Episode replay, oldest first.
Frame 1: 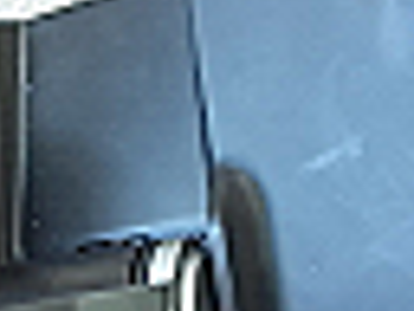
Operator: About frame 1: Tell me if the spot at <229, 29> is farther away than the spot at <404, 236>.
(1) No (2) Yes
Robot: 2
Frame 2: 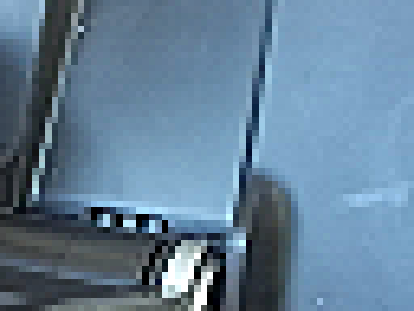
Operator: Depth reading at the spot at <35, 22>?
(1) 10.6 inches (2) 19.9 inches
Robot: 2
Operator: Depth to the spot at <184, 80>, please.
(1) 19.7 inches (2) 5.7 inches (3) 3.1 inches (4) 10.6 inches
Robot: 1
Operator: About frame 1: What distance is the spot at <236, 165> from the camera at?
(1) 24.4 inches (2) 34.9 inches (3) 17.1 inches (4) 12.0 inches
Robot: 3
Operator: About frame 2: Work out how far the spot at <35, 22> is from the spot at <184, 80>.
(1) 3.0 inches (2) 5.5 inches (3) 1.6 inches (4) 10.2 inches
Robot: 2
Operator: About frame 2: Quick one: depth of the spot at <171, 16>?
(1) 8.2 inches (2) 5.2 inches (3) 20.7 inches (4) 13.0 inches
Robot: 3
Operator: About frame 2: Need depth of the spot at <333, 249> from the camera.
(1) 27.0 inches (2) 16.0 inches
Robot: 2
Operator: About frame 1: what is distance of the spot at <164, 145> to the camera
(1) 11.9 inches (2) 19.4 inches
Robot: 2
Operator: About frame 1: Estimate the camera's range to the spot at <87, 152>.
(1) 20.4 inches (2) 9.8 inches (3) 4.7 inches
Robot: 1
